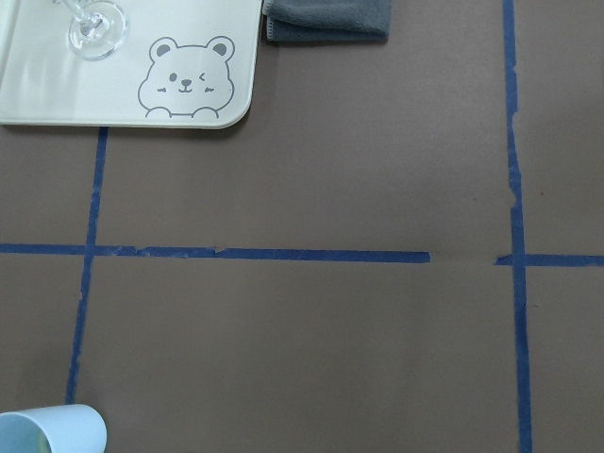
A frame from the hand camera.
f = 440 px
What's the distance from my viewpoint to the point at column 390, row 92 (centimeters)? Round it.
About 41 cm.
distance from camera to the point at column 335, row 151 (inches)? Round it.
About 16 in.
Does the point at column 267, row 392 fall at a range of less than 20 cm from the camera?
No.
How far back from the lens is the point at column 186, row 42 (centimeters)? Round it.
About 45 cm.
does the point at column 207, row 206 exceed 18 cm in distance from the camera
Yes.
